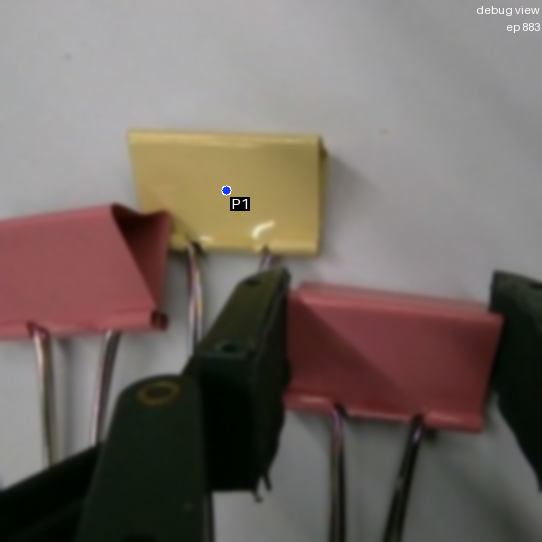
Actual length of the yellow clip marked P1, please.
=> 41mm
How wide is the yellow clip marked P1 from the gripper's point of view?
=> 26mm
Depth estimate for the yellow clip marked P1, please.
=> 107mm
